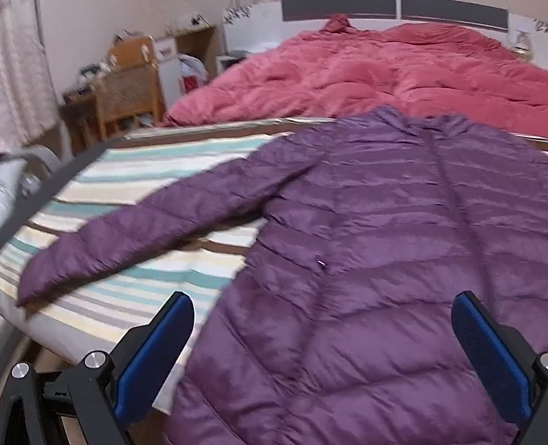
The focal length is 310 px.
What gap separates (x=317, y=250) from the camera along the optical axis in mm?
286

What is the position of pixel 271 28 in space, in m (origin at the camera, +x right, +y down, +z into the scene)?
(-0.073, -1.567, 2.189)

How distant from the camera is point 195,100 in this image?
2.791 ft

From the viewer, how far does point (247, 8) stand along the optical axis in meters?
2.153

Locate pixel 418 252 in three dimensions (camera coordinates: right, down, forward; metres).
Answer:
(0.126, 0.027, 0.254)

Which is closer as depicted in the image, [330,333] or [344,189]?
[330,333]

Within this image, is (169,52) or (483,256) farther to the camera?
(169,52)

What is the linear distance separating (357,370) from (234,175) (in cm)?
30.5

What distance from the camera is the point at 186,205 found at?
15.37 inches

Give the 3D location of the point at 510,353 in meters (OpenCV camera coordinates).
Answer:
(0.061, 0.037, 0.060)

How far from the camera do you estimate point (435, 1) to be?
1672 mm

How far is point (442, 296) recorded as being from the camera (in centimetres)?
21.4

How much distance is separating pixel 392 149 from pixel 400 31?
1.822 meters

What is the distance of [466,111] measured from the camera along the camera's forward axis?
0.611 m

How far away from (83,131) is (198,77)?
1.054 metres

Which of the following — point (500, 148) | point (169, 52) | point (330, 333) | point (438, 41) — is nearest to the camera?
point (330, 333)

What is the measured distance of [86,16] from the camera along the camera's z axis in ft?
5.122

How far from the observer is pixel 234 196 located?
14.84 inches

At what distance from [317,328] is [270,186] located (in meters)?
0.205

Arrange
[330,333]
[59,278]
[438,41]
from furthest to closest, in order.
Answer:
[438,41], [59,278], [330,333]

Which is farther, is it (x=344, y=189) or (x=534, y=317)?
(x=344, y=189)

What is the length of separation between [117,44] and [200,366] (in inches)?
96.34

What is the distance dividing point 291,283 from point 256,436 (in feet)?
0.421
